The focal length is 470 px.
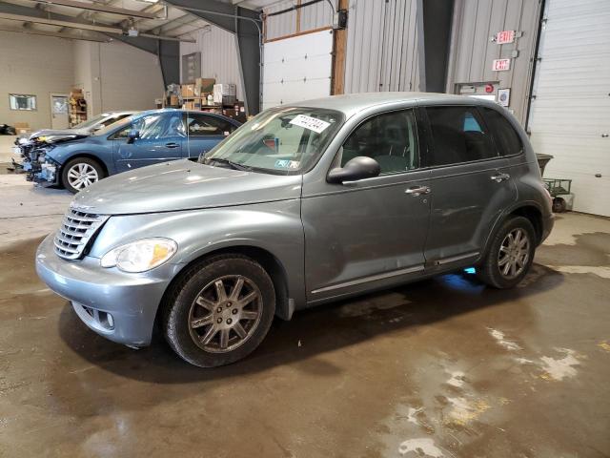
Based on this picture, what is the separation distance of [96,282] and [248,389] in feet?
3.15

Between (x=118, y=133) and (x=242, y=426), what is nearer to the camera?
(x=242, y=426)

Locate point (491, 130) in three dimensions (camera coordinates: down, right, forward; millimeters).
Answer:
(-782, 1477, 3723)

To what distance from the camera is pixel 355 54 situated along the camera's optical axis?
11.1 m

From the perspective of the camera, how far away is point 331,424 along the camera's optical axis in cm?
225

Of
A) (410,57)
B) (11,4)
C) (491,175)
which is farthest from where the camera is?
(11,4)

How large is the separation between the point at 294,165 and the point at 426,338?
1.46 m

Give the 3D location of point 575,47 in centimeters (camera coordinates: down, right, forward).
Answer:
(-295, 439, 762)

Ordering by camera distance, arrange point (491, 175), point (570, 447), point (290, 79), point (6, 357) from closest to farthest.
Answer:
point (570, 447) < point (6, 357) < point (491, 175) < point (290, 79)

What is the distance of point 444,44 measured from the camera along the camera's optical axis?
9.15m

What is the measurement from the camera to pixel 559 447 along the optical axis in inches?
83.8

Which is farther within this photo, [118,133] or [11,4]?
[11,4]

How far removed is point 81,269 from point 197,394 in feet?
2.97

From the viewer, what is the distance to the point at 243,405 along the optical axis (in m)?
2.37

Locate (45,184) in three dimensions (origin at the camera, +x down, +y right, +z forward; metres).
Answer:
(-0.78, -4.56, 8.25)

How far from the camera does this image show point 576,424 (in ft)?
7.55

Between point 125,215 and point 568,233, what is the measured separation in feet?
19.6

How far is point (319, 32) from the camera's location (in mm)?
12188

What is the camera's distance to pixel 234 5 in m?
14.2

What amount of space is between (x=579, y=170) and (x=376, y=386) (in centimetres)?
698

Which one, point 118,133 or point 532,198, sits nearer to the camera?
point 532,198

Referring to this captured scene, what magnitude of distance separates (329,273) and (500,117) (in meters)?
2.06

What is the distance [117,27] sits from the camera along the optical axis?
19.0 m
